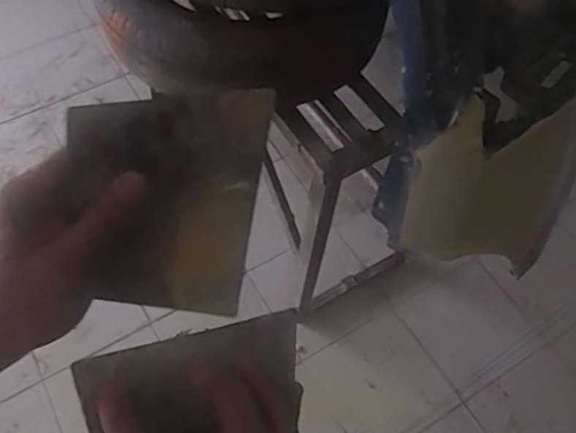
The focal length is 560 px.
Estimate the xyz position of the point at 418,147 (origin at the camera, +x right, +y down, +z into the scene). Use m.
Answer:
(0.171, -0.090, 0.727)

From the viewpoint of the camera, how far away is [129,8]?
95.4 cm

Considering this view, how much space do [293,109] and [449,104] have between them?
0.38 m

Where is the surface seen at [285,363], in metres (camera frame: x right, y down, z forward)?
(-0.002, 0.089, 0.335)

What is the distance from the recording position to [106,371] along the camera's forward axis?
0.26 meters

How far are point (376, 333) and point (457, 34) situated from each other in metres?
0.96

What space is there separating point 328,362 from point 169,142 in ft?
4.09

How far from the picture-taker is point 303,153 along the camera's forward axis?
101.6 cm

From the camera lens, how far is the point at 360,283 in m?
1.54

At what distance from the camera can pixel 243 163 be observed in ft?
0.96

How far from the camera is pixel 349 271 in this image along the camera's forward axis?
1607 millimetres

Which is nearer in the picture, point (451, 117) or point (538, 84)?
point (451, 117)

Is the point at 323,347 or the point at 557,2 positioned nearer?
the point at 557,2

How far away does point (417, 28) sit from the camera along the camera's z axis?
0.70 meters

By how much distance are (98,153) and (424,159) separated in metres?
0.54

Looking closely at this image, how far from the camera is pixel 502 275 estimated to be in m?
1.56

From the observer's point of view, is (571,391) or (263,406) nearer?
(263,406)

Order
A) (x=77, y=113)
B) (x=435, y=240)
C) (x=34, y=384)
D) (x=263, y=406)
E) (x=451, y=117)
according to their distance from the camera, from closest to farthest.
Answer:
1. (x=77, y=113)
2. (x=263, y=406)
3. (x=451, y=117)
4. (x=435, y=240)
5. (x=34, y=384)

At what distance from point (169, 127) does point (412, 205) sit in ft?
1.81

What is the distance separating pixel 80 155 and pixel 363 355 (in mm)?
1288

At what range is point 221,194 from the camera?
301 mm

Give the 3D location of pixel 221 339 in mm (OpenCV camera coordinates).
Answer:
(-37, 69, 310)

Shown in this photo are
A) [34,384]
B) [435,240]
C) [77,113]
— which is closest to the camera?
[77,113]
